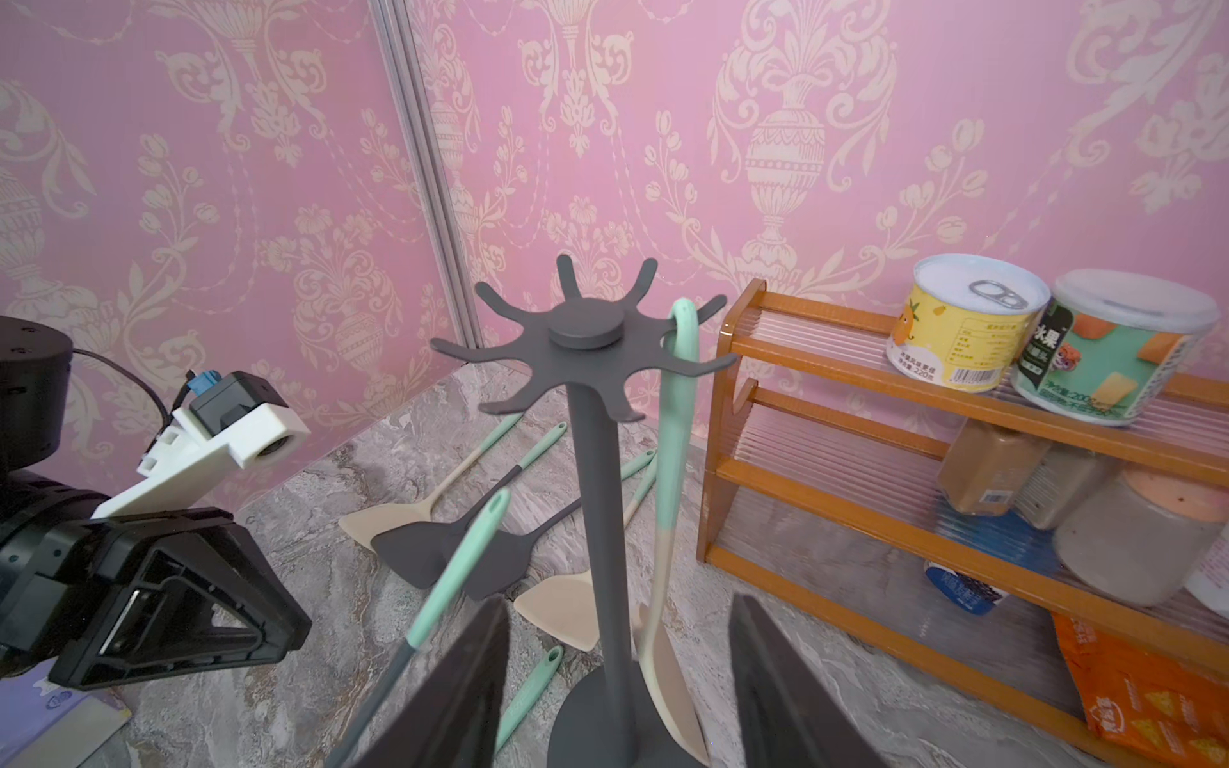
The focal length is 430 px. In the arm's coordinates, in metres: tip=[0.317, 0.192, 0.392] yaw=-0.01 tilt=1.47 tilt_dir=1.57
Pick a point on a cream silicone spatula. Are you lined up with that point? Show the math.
Cream silicone spatula: pixel (557, 606)
Spot straight below the gripper: below the image
Gap right in the image ≈ -0.075 m
Gap up in the image ≈ 0.210 m
Image right, in the arm's axes = (cos(yaw), sin(yaw)) = (cos(-0.01), sin(-0.01)) = (1.000, -0.010)
Image up, in the arm's axes = (-sin(yaw), cos(yaw)) = (0.010, 1.000)
Move = gap right × image right + gap up × image up = -0.075 × (1.000, -0.010) + 0.210 × (0.010, 1.000) = (-0.073, 0.211) m
Goal = tip + move = (0.317, 0.192) + (-0.073, 0.211) = (0.244, 0.403) m
Length of the move = √((-0.073)² + 0.211²) = 0.223 m
Lined up (within 0.02 m)? 0.223 ≥ 0.02, so no
